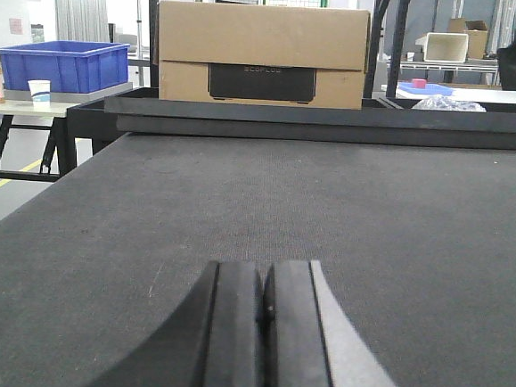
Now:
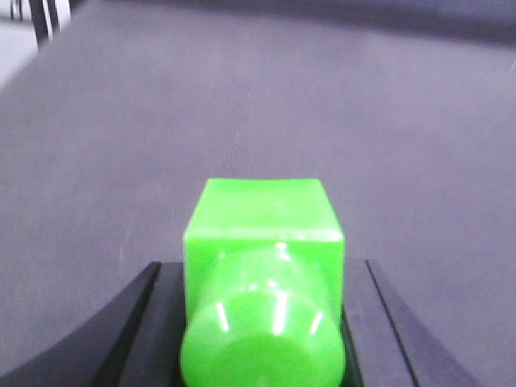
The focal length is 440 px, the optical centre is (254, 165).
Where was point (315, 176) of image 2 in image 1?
[328, 234]
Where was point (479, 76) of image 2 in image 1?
[466, 169]
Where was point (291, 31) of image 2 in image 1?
[292, 149]
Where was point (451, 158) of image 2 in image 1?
[452, 220]
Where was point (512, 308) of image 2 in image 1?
out of view
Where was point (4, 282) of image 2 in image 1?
[41, 313]
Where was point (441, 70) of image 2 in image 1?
[430, 167]
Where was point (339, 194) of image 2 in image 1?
[352, 246]
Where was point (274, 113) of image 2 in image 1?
[284, 197]
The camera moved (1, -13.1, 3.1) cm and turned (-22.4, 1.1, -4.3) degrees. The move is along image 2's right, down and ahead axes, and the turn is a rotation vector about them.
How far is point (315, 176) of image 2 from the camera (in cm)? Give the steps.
In image 1: (328, 234)
Lens distortion: small
With the camera's turn undone = (328, 234) rotated by (22.4, -1.1, 4.3) degrees = (321, 65)
Disparity in y = 65 - 176 = -111 px
Pixels from centre = 65 - 165 = -100 px
Depth = (focal length * move down - pixels from centre * move ahead) / disparity = (440 * (-13.1) - (-100) * 3.1) / (-111) = (-5764 - (-310)) / (-111) = -5454 / (-111) = 49.1 cm
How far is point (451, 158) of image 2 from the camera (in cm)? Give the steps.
In image 1: (452, 220)
Lens distortion: small
With the camera's turn undone = (452, 220) rotated by (22.4, -1.1, 4.3) degrees = (448, 60)
Disparity in y = 60 - 158 = -98 px
Pixels from centre = 60 - 165 = -105 px
Depth = (focal length * move down - pixels from centre * move ahead) / disparity = (440 * (-13.1) - (-105) * 3.1) / (-98) = (-5764 - (-325.5)) / (-98) = -5438.5 / (-98) = 55.5 cm
